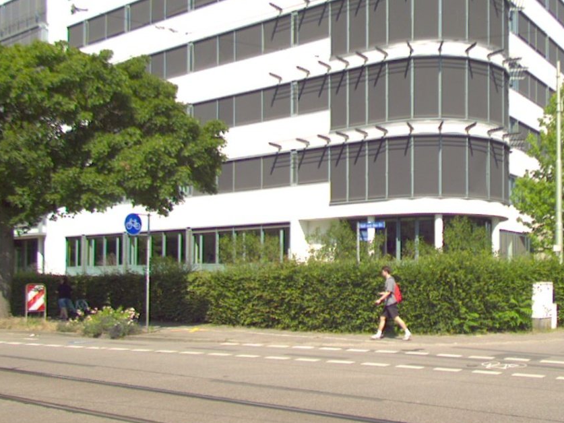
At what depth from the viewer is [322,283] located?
18.6 m

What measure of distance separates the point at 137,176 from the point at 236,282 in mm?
4469

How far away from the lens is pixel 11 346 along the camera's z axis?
16883 mm

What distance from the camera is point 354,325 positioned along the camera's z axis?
17.8 metres

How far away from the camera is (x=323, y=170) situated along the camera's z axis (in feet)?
96.1

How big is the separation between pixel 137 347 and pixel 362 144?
1476 centimetres

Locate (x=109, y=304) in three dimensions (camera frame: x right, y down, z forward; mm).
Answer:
(-6178, 3332, 25073)

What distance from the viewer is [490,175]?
26.9m

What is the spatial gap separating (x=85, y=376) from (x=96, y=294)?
14.9 metres

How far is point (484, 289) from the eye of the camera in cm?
1718

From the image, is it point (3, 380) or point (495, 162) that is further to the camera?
point (495, 162)

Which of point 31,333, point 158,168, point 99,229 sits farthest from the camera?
point 99,229

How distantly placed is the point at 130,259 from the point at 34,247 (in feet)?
35.4

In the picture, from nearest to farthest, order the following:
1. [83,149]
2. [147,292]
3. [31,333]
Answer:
[31,333] < [83,149] < [147,292]

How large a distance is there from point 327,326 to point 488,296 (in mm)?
4466

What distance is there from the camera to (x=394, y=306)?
53.1ft

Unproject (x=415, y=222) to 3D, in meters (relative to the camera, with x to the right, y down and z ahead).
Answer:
(5.45, 0.43, 26.99)

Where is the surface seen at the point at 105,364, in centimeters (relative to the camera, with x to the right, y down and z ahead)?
(-318, 272, 1250)

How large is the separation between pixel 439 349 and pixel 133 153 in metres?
10.2

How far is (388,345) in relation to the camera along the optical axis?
612 inches

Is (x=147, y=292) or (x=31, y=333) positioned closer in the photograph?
(x=31, y=333)

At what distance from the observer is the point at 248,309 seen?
66.9ft

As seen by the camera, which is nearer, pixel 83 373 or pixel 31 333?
pixel 83 373
